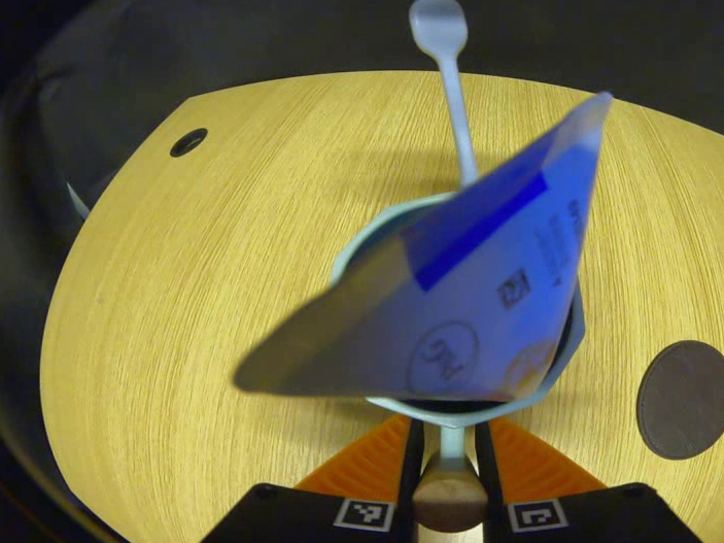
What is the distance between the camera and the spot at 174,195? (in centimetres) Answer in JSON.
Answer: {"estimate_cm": 33}
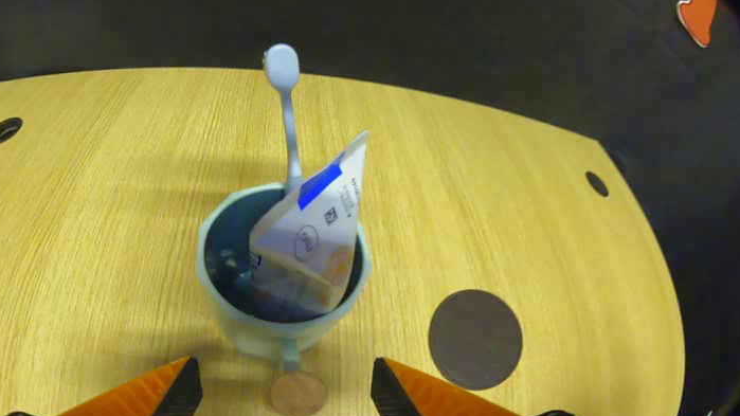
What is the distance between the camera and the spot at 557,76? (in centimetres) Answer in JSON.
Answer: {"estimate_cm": 48}
